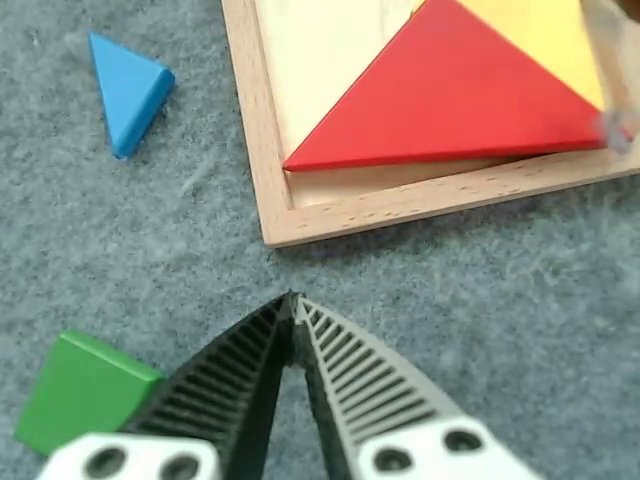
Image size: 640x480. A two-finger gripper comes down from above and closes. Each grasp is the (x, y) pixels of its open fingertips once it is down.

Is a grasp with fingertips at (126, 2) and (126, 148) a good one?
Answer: No

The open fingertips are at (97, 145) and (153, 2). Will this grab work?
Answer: No

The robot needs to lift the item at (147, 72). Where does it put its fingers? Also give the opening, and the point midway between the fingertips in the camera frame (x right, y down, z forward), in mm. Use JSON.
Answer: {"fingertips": [[80, 112], [206, 67]], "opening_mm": 48, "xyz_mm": [-61, -52, 156]}

